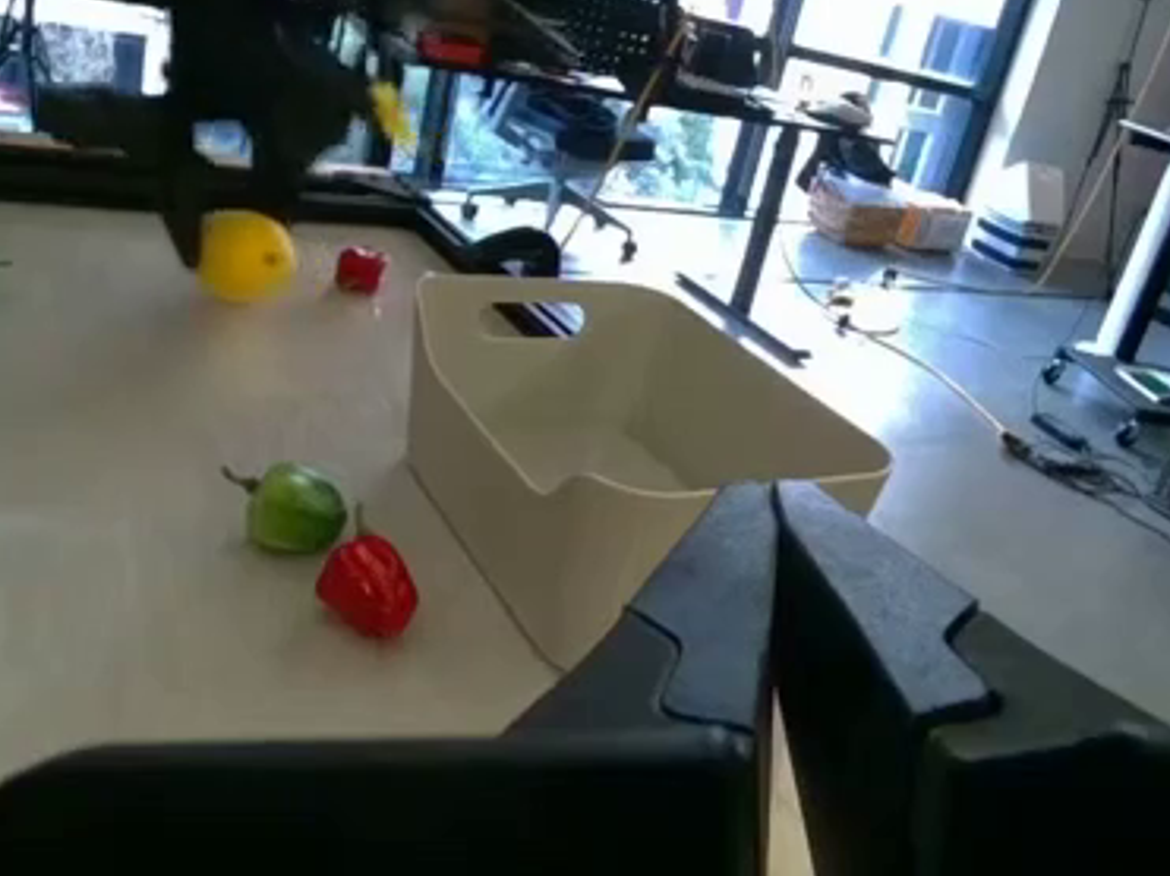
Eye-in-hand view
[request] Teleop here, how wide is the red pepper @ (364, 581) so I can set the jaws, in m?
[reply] approximately 0.03 m
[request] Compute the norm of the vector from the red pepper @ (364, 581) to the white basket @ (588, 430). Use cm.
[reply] approximately 20 cm
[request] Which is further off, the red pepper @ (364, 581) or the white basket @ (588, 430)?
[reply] the white basket
